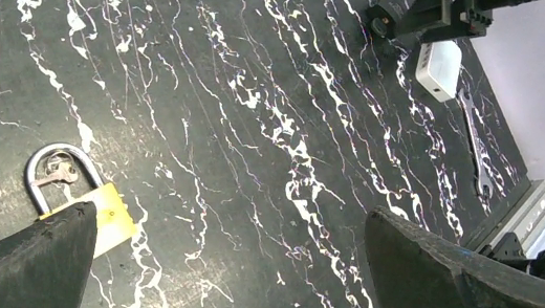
The camera sees point [216, 8] at a depth of 51.0 cm.
The distance between the lens and point [331, 150] is 57.0 cm.
From where the picture was taken, point [458, 278] is about 9.1 cm away.
Of the pair point [139, 216] and point [526, 94], the one farther out is point [526, 94].
Of point [14, 264] and point [342, 269], nearest the camera position is point [14, 264].
The real-world distance between point [139, 216] and point [458, 278] is approximately 35.0 cm.
The Euclidean distance from point [14, 264] to point [216, 8] measures 45.9 cm.
